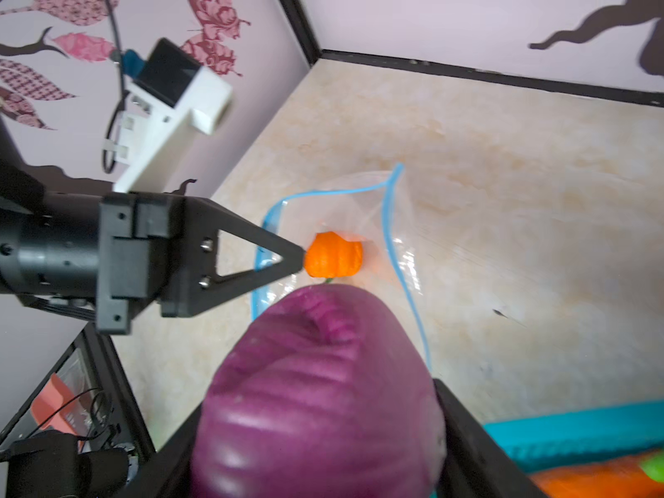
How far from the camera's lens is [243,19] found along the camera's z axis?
542 mm

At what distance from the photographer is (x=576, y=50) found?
0.364 m

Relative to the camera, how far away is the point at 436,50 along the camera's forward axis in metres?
0.482

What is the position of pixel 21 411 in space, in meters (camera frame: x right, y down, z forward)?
(-0.619, 0.303, 0.561)

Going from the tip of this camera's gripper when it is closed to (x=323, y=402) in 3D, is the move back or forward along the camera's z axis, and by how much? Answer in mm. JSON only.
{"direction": "back", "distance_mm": 35}

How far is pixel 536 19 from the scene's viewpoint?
14.42 inches

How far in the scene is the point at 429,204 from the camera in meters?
0.386

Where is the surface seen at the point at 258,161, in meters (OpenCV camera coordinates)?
(-0.152, -0.170, 0.568)

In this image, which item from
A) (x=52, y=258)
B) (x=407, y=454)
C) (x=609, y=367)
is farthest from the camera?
(x=609, y=367)

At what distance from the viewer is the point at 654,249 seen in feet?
0.909

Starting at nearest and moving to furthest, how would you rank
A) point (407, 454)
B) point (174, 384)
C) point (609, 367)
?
point (407, 454), point (609, 367), point (174, 384)

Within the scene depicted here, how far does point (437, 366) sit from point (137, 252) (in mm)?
298

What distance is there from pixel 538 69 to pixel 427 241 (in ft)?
0.983

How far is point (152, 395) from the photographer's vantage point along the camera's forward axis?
446 millimetres

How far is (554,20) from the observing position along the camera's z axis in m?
0.356

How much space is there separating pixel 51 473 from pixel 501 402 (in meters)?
0.480

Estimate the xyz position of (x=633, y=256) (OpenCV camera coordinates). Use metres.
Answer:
(0.297, 0.006, 0.281)

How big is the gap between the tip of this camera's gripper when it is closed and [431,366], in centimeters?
25.5

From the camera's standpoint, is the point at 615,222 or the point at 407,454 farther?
the point at 615,222

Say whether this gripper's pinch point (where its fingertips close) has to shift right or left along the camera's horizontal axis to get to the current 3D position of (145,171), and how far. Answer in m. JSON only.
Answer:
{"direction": "left", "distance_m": 0.101}

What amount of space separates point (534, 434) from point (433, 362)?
130 millimetres

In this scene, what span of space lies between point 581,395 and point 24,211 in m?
0.421

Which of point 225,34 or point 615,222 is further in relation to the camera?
point 225,34

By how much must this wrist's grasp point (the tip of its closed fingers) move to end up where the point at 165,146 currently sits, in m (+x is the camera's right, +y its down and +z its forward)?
(-0.091, -0.100, 0.058)

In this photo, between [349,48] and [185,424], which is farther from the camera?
[349,48]

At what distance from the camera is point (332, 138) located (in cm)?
50.9

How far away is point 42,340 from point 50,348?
0.024 m
